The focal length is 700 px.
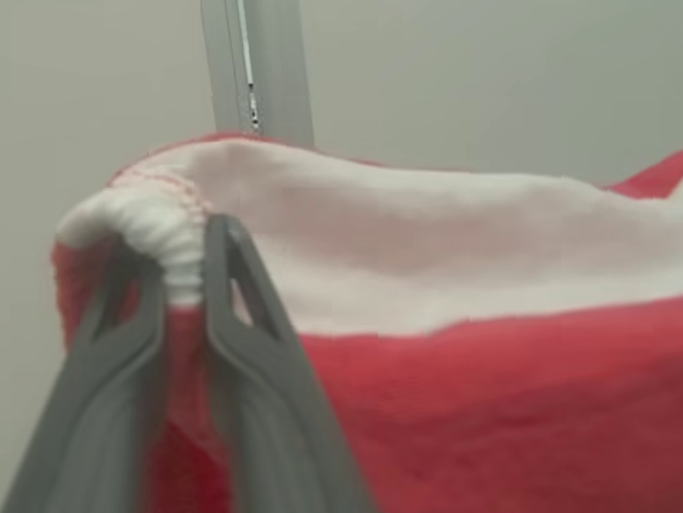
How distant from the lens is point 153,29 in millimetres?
437

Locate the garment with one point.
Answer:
[640, 426]

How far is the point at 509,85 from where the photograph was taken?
58.3cm

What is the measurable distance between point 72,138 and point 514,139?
1.145ft

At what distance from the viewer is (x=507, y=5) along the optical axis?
570 millimetres

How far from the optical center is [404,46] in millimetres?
525

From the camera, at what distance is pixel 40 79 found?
0.397 m

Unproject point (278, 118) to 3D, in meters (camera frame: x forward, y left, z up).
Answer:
(0.491, 0.044, 0.097)

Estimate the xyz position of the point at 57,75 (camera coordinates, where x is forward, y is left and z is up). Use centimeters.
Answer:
(40.2, 17.3, 11.1)

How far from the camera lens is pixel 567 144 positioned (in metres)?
0.621

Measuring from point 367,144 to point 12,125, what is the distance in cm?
24.8

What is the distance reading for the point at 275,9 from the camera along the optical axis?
0.479 metres

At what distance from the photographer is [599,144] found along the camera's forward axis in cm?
64.3
